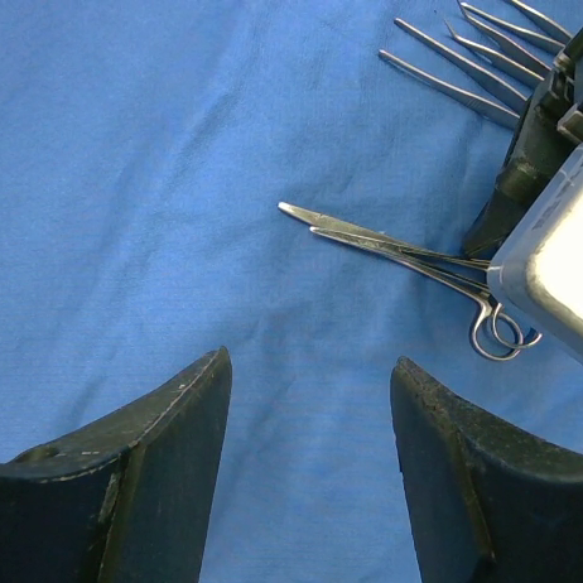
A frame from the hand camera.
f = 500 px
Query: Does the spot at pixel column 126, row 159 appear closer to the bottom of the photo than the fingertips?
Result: No.
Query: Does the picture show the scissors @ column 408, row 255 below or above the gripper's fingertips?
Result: Above.
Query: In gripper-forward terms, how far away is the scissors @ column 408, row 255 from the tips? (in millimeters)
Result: About 93 millimeters.
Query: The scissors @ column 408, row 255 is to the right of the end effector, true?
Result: Yes.
